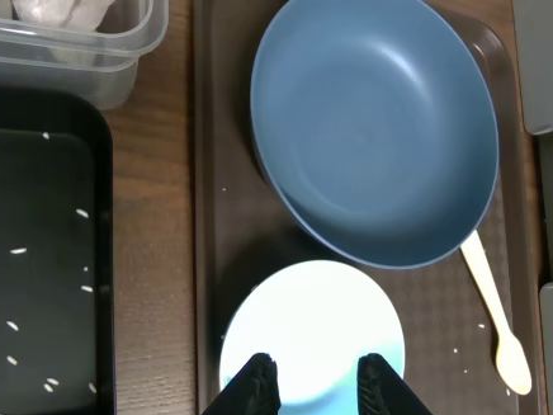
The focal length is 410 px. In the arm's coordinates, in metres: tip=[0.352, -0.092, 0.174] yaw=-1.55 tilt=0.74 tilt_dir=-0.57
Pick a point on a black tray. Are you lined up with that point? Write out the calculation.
Black tray: pixel (1, 184)
Going straight down, the gripper lands at: (180, 318)
Gap right in the picture ~ -0.099 m
Gap up in the picture ~ 0.073 m
Picture right, in the arm's axes = (cos(yaw), sin(yaw)) = (cos(-1.55), sin(-1.55)) = (0.021, -1.000)
Picture up, in the arm's axes = (-sin(yaw), cos(yaw)) = (1.000, 0.021)
Move = gap right * picture right + gap up * picture up = -0.099 * (0.021, -1.000) + 0.073 * (1.000, 0.021) = (0.071, 0.101) m
Target = tip + move = (0.352, -0.092) + (0.071, 0.101) = (0.423, 0.009) m
Length of the move = sqrt(0.071**2 + 0.101**2) = 0.123 m
Lined up (within 0.02 m)? 0.123 >= 0.02, so no
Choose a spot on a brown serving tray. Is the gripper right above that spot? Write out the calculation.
Brown serving tray: pixel (253, 240)
Going straight down, the gripper lands at: (180, 318)
Gap right in the picture ~ 0.044 m
Gap up in the picture ~ 0.051 m
Picture right, in the arm's axes = (cos(yaw), sin(yaw)) = (cos(-1.55), sin(-1.55)) = (0.021, -1.000)
Picture up, in the arm's axes = (-sin(yaw), cos(yaw)) = (1.000, 0.021)
Move = gap right * picture right + gap up * picture up = 0.044 * (0.021, -1.000) + 0.051 * (1.000, 0.021) = (0.052, -0.043) m
Target = tip + move = (0.352, -0.092) + (0.052, -0.043) = (0.404, -0.135) m
Length of the move = sqrt(0.052**2 + (-0.043)**2) = 0.067 m
Lined up (within 0.02 m)? 0.067 >= 0.02, so no
